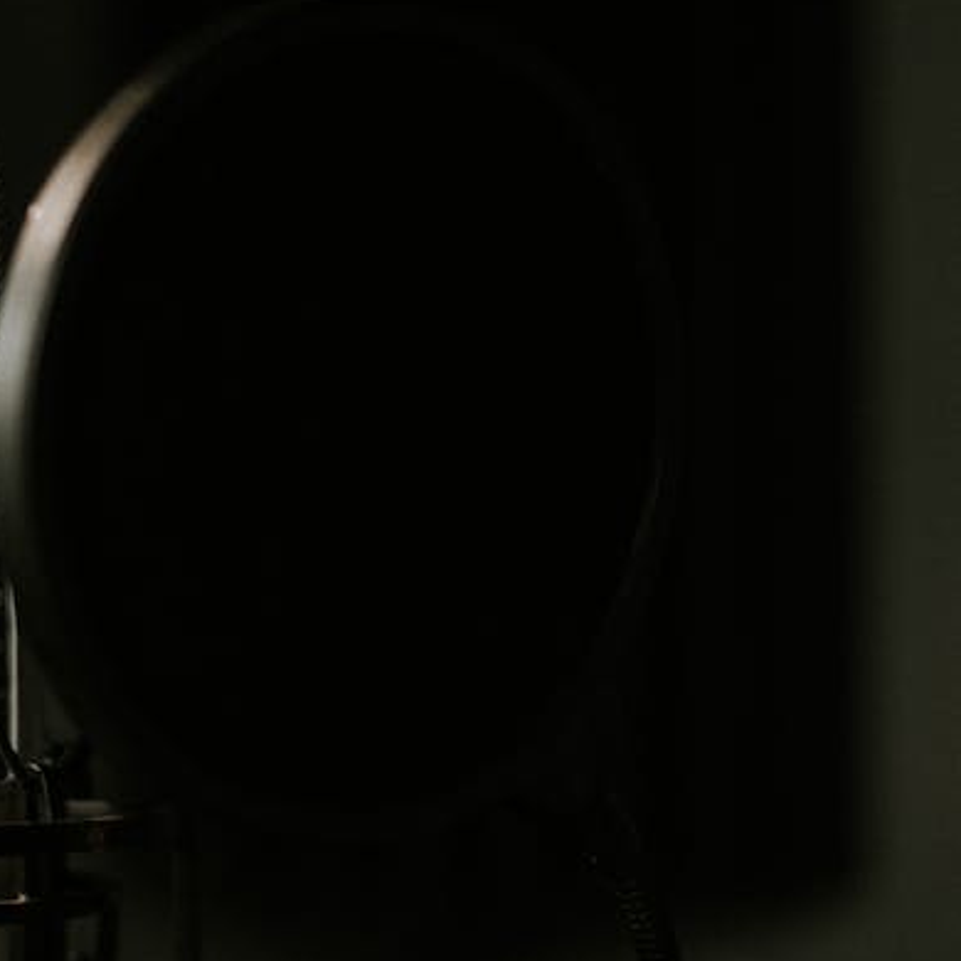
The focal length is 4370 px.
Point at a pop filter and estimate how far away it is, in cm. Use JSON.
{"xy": [336, 422], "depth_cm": 85.2}
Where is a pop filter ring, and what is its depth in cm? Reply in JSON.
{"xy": [65, 326], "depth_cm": 80.6}
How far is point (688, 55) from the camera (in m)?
1.044
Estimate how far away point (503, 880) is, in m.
1.077
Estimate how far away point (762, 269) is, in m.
1.029
